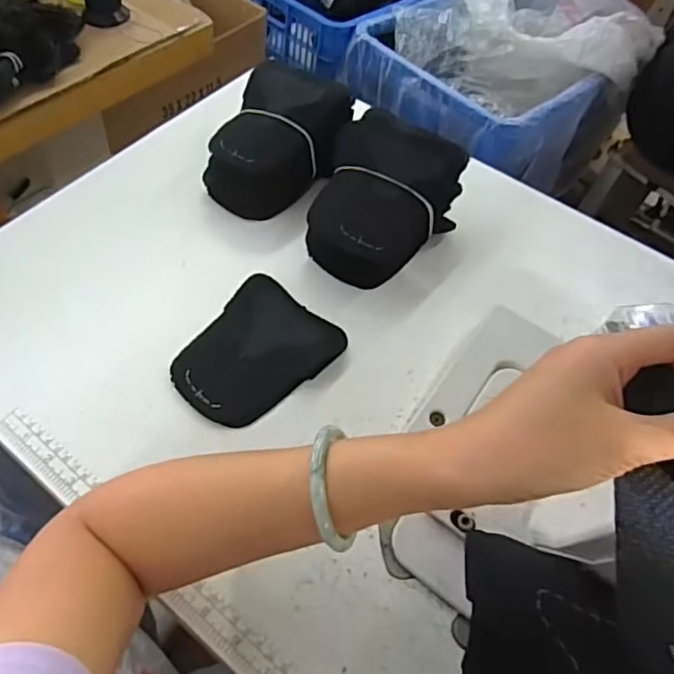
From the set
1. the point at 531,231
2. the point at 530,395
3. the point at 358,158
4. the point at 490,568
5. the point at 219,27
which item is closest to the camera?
the point at 530,395

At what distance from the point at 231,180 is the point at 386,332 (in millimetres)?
215

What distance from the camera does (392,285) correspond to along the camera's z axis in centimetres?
54.4

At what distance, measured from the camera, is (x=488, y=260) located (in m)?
0.590

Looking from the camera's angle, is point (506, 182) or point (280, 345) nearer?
point (280, 345)

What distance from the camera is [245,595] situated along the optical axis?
388mm

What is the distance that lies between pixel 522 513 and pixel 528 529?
0.036ft

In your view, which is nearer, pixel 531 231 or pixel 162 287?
pixel 162 287

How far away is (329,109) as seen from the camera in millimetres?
545

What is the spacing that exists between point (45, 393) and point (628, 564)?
0.393 metres

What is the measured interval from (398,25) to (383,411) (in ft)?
3.030

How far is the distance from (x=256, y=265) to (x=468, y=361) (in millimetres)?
205

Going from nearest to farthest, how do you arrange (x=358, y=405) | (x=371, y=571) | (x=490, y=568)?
1. (x=490, y=568)
2. (x=371, y=571)
3. (x=358, y=405)

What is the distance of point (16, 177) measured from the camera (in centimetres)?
74.1

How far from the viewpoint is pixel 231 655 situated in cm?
37.0

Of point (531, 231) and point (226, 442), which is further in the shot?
point (531, 231)

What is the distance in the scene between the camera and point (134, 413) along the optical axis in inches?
17.16

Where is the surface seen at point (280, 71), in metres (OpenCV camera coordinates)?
(-0.057, -0.265, 0.551)

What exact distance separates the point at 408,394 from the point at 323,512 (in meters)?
0.210

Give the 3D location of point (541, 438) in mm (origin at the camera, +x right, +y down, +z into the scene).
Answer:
(86, 42, 264)

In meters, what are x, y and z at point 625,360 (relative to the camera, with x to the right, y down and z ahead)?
(0.126, 0.009, 0.272)

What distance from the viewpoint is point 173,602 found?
1.239 feet

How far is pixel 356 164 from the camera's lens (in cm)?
52.7
